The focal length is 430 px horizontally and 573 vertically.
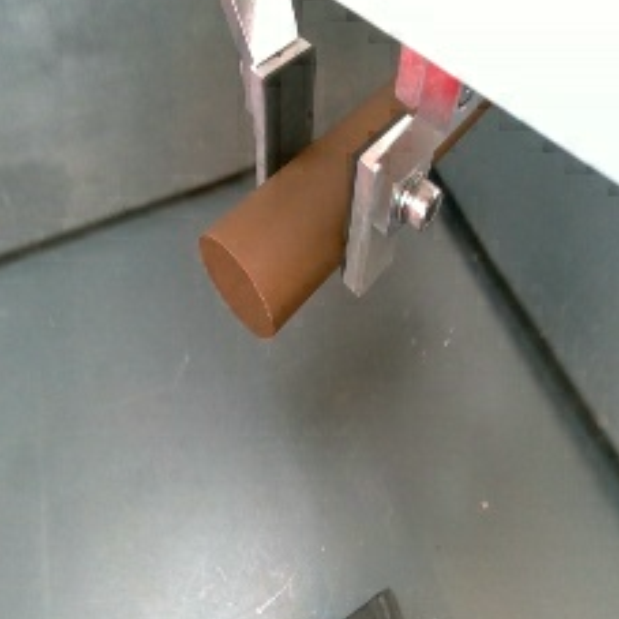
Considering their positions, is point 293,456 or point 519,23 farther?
point 293,456

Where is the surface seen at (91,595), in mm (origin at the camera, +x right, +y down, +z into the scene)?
(-93, 91, 177)

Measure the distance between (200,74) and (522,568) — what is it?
26.1 centimetres

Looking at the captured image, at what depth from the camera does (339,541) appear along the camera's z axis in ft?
0.61

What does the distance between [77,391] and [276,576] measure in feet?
0.41

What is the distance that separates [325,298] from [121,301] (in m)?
0.12

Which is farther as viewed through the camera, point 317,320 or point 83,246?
point 83,246

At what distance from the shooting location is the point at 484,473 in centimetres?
19.9

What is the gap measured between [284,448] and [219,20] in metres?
0.20

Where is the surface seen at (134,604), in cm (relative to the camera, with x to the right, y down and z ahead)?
(-7.3, 9.3, 17.5)

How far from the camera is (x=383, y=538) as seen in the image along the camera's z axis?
187 millimetres

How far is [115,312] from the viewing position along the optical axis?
0.24 m

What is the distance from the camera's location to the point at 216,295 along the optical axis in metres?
0.24

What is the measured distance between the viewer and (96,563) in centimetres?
18.2

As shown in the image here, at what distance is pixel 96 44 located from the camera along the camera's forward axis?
0.801 feet

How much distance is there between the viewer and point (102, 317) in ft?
0.78

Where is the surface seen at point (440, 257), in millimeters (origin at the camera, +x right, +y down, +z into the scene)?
(77, -23, 255)

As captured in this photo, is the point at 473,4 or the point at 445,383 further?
the point at 445,383

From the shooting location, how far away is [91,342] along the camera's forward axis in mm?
231

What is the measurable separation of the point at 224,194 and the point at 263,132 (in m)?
0.15

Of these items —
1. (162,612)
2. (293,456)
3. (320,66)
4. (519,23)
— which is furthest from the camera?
(320,66)

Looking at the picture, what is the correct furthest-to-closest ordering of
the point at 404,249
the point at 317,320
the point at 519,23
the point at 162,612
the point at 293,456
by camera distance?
the point at 404,249, the point at 317,320, the point at 293,456, the point at 162,612, the point at 519,23

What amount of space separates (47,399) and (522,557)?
0.23 metres
